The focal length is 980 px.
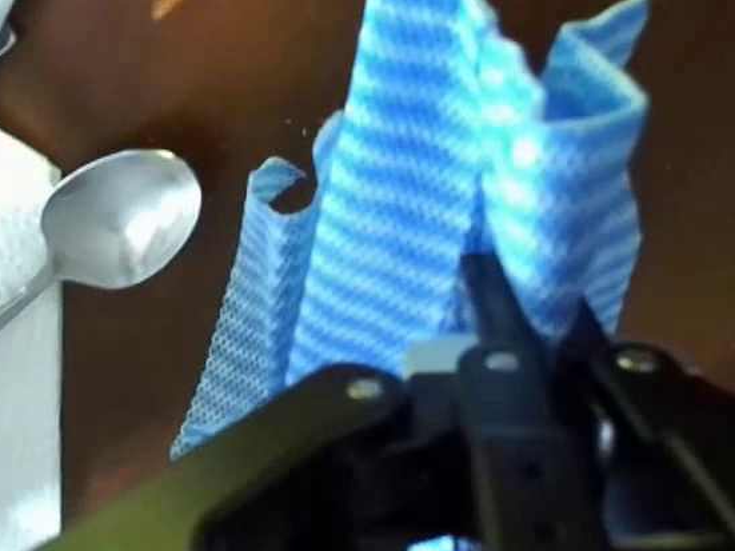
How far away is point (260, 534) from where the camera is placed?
0.10m

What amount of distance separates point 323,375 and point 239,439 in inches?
0.65

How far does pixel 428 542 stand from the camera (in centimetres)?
13.0

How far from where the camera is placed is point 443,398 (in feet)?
0.42

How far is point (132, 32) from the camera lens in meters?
0.23

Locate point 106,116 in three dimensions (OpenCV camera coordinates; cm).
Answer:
(-6.6, -4.0, 24.3)

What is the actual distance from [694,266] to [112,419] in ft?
0.55

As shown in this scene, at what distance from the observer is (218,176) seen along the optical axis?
0.820 ft

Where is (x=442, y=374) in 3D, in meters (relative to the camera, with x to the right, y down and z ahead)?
(0.010, 0.013, 0.135)

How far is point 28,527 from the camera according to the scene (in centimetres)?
31.1

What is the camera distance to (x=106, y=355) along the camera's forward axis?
27.9 cm

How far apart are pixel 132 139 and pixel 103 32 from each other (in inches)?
1.11

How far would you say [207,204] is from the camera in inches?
9.99

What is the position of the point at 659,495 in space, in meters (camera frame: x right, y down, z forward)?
(0.031, 0.023, 0.108)

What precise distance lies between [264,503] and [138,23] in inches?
6.32

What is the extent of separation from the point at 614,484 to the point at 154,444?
19.9 centimetres

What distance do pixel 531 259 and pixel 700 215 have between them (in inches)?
4.46

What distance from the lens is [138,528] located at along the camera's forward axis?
0.317 feet
